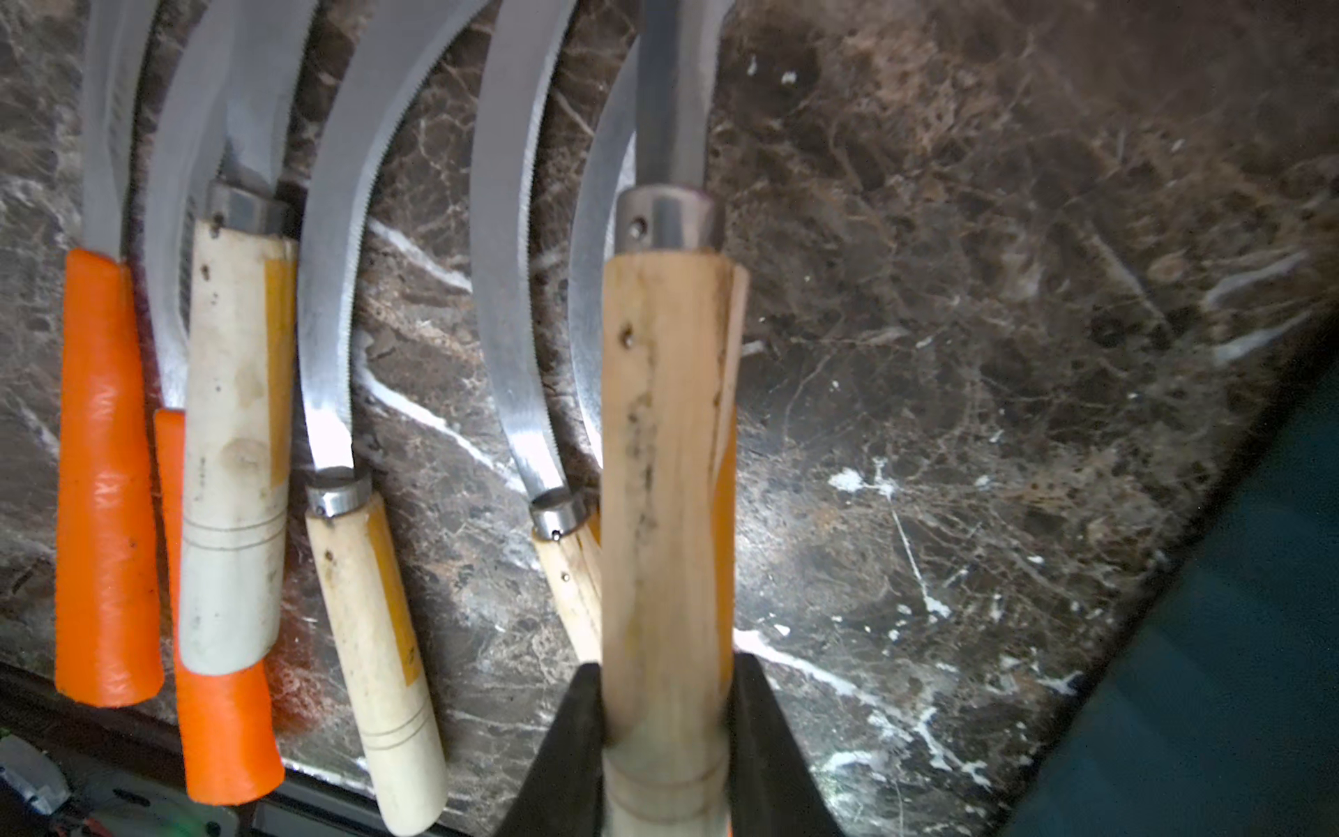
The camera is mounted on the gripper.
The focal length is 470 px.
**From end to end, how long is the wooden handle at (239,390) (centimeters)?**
12.5 cm

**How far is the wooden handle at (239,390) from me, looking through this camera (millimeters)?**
125 mm

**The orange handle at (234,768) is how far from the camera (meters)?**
0.175 m

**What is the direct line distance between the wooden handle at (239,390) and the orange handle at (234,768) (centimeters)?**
14.6 cm

